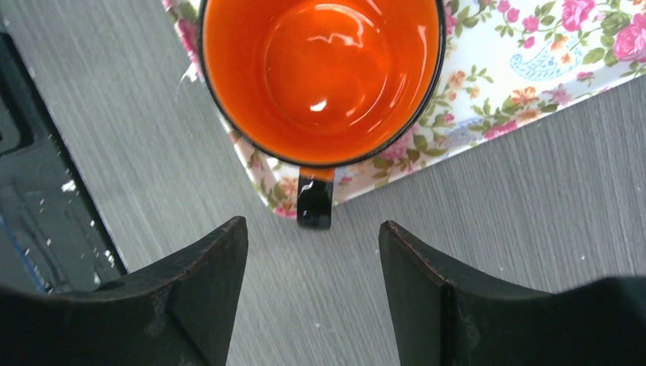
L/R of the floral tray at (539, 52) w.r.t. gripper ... Right.
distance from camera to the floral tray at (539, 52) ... 190 mm.
